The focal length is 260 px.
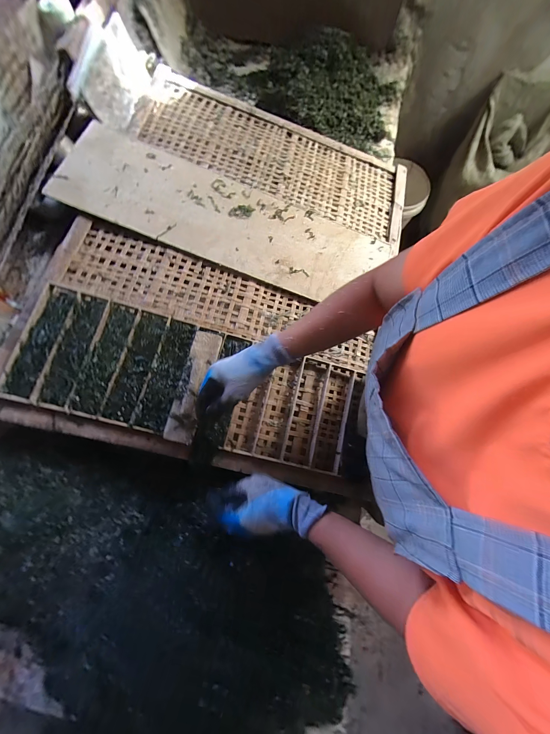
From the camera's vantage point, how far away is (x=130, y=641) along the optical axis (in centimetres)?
39.4

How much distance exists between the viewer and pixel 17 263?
2.080 feet

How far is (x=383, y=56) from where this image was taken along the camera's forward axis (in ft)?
3.167

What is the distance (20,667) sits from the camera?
0.499m

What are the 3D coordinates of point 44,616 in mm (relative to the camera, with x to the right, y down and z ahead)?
(-422, 455, 469)

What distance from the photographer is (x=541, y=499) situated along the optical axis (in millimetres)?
145

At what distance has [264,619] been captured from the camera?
0.451 m

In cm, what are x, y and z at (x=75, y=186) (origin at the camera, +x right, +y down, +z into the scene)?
(-44.3, -39.9, 57.3)

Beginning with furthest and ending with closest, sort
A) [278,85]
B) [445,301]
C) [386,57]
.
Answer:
[386,57] → [278,85] → [445,301]

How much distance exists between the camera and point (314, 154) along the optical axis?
77.3cm

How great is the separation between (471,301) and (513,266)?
30 millimetres

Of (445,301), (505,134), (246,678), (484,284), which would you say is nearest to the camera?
(484,284)

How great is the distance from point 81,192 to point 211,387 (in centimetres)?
56.2

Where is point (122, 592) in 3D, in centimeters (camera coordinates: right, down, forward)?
(-25.3, 37.4, 42.7)

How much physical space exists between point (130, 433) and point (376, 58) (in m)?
1.512

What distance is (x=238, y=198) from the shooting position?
2.105ft

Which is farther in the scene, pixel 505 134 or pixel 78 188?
pixel 505 134

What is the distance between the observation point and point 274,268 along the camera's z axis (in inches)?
24.52

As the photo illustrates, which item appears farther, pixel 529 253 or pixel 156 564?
pixel 156 564

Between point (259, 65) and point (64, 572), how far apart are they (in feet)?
5.327

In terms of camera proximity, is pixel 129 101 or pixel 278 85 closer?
pixel 129 101

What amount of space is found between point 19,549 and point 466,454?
70.9 centimetres

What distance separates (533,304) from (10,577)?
0.791 meters
